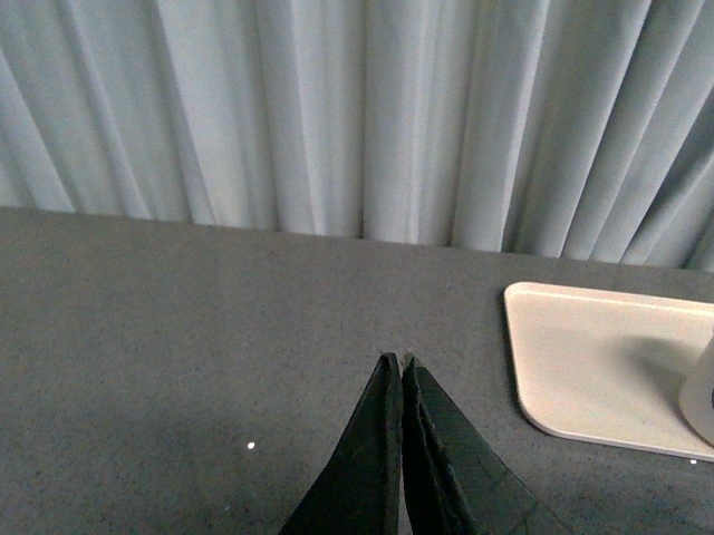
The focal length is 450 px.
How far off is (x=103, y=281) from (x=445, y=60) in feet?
1.67

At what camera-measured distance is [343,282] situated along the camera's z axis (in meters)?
0.58

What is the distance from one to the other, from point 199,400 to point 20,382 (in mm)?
173

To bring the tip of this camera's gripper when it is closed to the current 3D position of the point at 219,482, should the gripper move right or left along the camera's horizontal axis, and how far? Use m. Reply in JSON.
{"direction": "left", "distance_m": 0.112}

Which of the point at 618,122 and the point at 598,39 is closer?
the point at 598,39

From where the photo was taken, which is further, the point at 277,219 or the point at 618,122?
the point at 277,219

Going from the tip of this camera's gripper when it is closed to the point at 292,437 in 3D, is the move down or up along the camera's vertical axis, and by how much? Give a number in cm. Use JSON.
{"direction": "down", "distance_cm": 11.4}

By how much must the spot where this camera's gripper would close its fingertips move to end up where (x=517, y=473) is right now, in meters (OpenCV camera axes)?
(0.116, 0.133, 0.242)

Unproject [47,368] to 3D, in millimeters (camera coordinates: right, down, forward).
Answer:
(-301, 92, 429)

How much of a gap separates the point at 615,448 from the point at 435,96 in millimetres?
431

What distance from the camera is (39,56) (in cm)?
58.7

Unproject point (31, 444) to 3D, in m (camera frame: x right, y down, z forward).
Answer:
(-0.262, 0.137, 0.356)

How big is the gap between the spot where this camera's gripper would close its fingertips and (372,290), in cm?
46.1

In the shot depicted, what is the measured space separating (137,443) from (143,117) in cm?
46.1

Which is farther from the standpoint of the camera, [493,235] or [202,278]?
[493,235]

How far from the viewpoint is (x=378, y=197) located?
627mm

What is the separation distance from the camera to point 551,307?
0.54m

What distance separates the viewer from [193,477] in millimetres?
334

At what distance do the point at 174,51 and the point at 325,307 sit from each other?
353mm

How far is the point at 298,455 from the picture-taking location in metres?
0.35

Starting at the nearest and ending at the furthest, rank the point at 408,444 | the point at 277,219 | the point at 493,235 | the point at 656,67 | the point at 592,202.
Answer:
1. the point at 408,444
2. the point at 656,67
3. the point at 592,202
4. the point at 493,235
5. the point at 277,219

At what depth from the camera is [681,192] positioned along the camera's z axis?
557mm

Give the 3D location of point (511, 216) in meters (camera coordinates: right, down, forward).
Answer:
(0.225, -0.083, 0.647)

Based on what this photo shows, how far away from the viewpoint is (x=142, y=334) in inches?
18.77

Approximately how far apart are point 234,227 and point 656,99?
0.59m

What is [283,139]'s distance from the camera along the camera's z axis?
0.59 meters

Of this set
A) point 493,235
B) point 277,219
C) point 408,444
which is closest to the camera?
point 408,444
